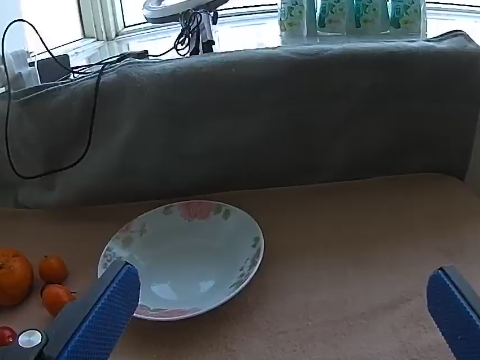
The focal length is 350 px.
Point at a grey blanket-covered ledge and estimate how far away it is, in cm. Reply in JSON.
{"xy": [221, 116], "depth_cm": 39.7}
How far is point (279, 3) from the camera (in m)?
0.530
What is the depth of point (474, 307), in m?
0.078
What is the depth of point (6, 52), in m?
0.373
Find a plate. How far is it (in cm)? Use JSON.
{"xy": [182, 257], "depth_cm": 36.8}
